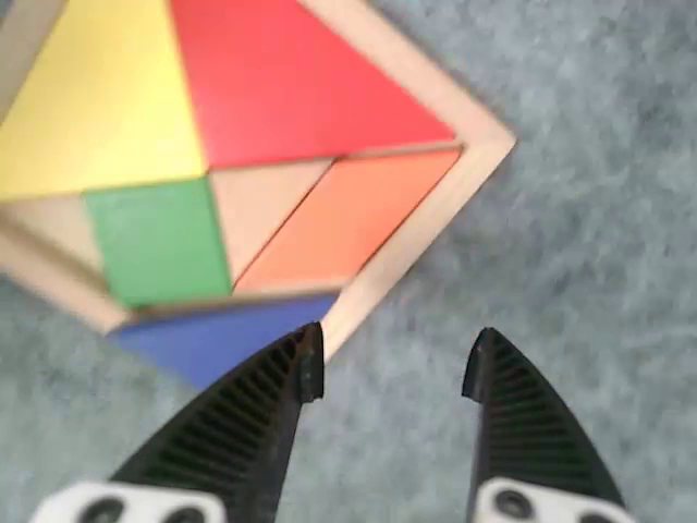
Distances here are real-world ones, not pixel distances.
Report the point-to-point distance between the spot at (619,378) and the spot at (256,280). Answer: ~13 centimeters
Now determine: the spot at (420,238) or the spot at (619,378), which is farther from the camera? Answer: the spot at (619,378)
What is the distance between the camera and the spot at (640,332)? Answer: ~17 centimeters
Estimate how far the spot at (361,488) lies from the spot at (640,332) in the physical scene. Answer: ~12 centimeters
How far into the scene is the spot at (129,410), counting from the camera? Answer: ~17 centimeters
